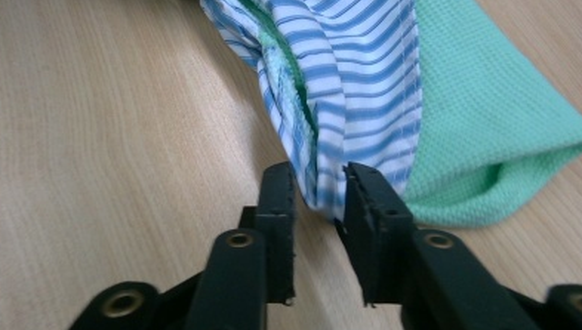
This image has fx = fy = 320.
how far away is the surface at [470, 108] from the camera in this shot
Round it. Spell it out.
Fifteen centimetres
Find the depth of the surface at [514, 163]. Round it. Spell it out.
Fourteen centimetres
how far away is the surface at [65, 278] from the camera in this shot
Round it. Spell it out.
Eleven centimetres
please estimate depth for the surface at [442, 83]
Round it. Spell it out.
Fifteen centimetres
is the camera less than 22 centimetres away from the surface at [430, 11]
Yes
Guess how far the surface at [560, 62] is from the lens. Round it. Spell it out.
Nineteen centimetres
